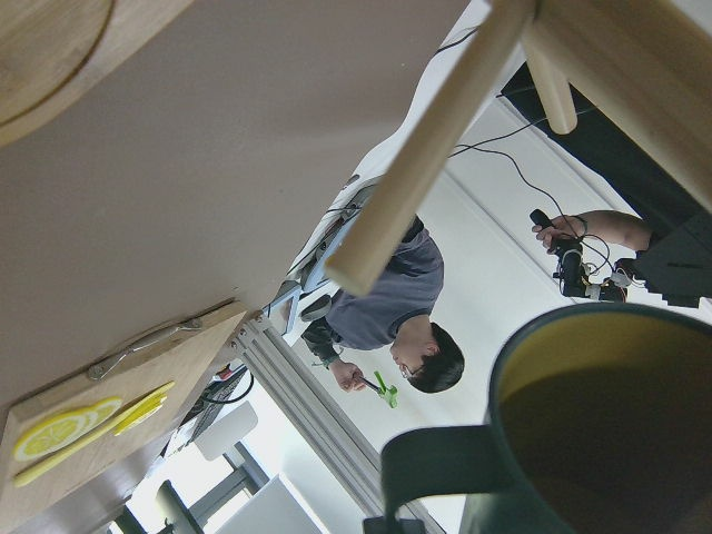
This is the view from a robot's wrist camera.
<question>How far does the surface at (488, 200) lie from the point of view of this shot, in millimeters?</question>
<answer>about 2444mm</answer>
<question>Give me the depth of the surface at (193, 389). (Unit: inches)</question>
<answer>about 28.5in</answer>
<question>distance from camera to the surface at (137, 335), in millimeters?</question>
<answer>about 455mm</answer>
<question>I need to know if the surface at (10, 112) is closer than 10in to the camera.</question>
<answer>yep</answer>
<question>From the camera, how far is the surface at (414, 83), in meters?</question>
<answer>about 0.447m</answer>
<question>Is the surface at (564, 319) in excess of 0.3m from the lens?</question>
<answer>nope</answer>
